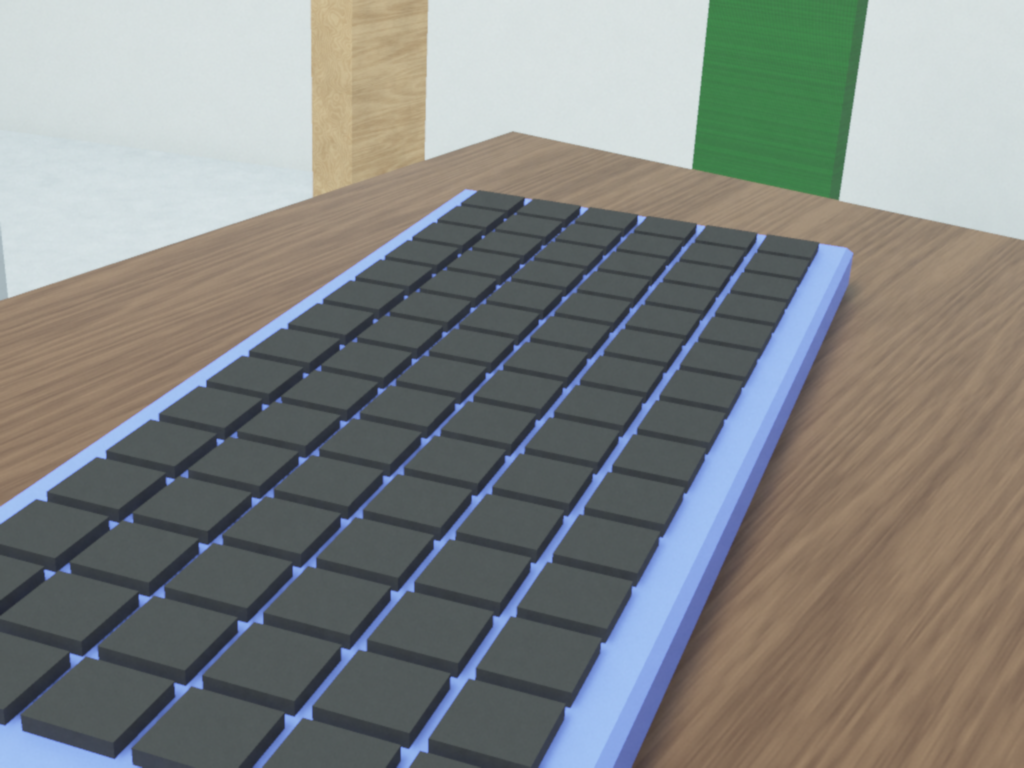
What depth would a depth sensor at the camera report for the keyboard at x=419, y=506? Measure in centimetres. about 27.0 cm
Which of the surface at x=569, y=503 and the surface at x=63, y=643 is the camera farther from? the surface at x=569, y=503
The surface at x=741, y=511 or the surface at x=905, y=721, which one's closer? the surface at x=905, y=721
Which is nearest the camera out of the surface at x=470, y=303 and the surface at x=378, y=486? the surface at x=378, y=486
